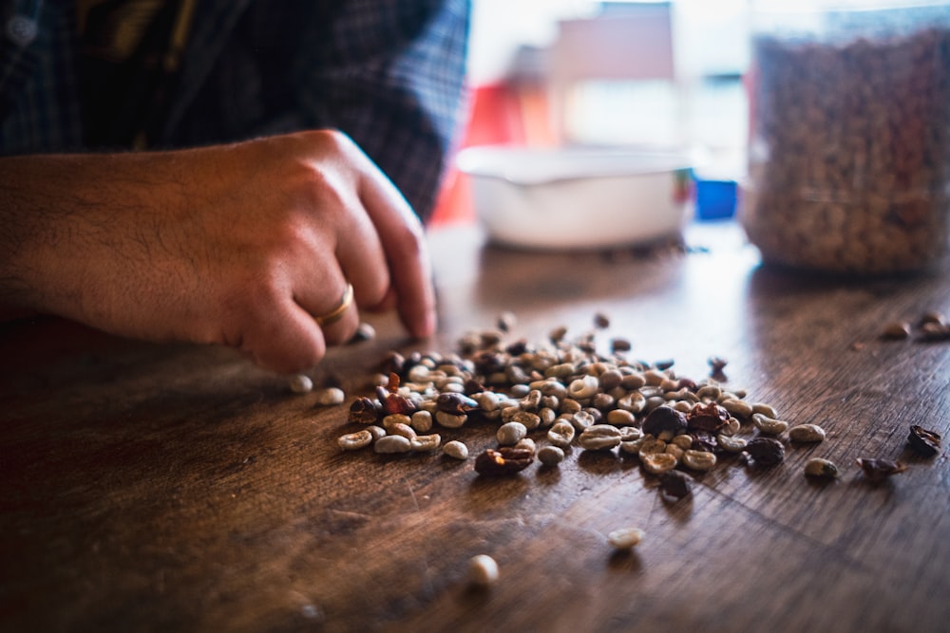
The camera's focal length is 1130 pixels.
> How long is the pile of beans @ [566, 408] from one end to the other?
Somewhere around 19.1 centimetres.
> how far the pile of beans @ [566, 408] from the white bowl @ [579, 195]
roughly 25.5 centimetres
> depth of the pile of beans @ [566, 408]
Somewhere near 46.6 centimetres.
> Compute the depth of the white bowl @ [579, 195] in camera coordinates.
69.3 centimetres.
